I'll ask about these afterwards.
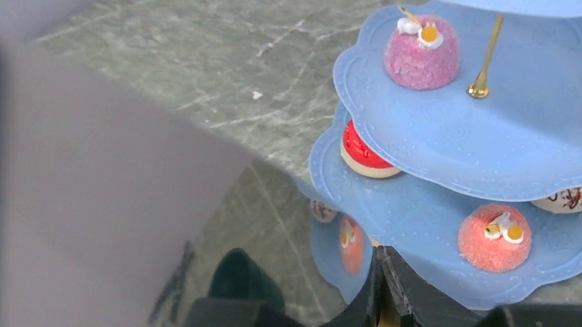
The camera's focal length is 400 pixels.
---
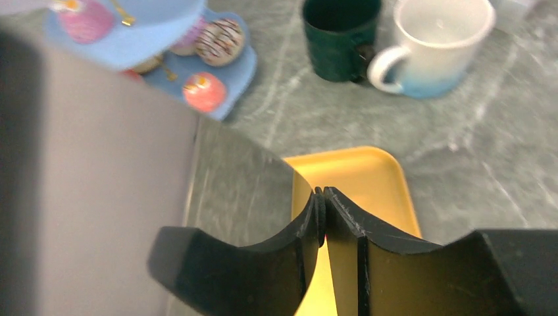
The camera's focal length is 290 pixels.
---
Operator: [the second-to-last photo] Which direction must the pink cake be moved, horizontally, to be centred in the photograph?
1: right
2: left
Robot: 2
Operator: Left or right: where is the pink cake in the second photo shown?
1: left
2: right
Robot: 1
